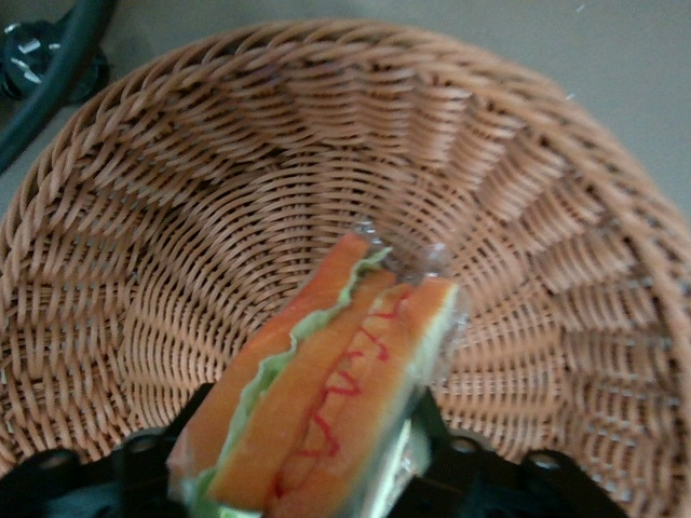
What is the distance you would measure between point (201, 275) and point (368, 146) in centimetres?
10.0

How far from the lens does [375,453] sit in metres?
0.105

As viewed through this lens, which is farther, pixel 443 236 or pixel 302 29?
pixel 443 236

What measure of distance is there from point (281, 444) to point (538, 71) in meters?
0.180

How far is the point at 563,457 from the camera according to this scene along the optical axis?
103 millimetres

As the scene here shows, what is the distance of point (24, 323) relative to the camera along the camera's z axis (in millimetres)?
183

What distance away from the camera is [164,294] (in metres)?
0.206

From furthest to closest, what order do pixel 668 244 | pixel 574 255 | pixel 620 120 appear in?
pixel 620 120 > pixel 574 255 > pixel 668 244

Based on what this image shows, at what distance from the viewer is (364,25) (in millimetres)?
139

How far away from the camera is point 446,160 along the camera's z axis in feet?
0.569

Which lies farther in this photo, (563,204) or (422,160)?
(422,160)

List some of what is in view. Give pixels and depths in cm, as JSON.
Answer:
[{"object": "sandwich", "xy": [324, 405], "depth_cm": 10.7}, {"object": "basket", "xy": [163, 215], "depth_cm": 19.7}]

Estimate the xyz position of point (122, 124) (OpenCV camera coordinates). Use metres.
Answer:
(-0.087, -0.054, 0.160)

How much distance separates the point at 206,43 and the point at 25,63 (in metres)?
0.104

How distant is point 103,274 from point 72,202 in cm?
4.1

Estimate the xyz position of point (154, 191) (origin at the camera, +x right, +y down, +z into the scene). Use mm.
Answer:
(-87, -33, 188)

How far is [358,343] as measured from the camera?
0.415 ft

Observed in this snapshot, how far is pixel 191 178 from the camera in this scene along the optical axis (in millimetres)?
190
